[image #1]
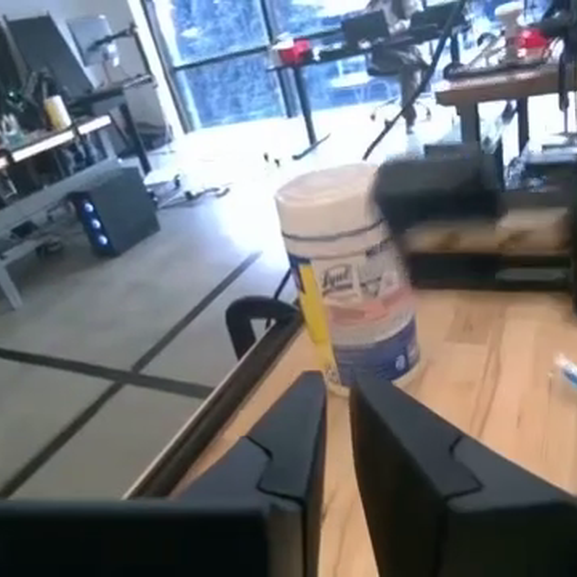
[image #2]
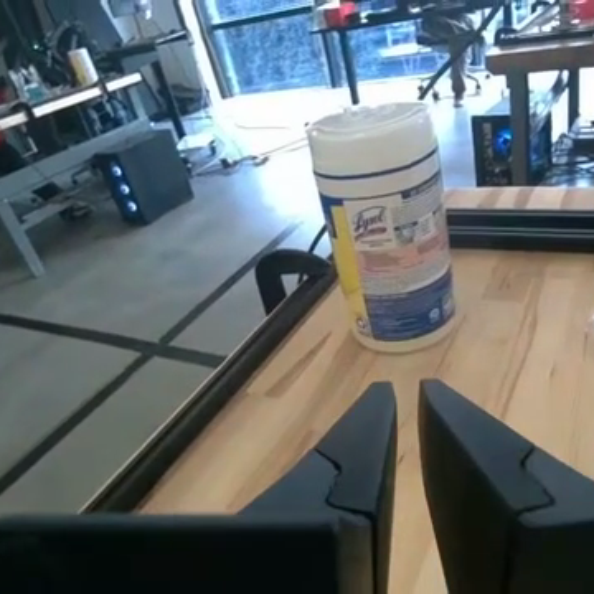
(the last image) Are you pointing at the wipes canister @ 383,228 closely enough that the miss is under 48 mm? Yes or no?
Yes.
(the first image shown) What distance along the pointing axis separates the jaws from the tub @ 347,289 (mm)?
326
